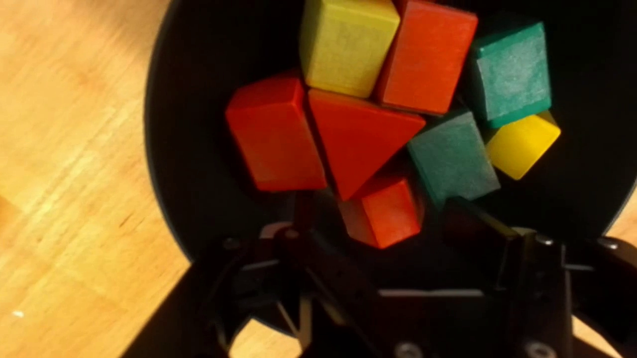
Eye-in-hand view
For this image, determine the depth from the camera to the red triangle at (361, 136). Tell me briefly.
135 mm or so.
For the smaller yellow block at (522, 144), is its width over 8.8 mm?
Yes.
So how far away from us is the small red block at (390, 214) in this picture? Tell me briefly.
Depth: 151 mm.
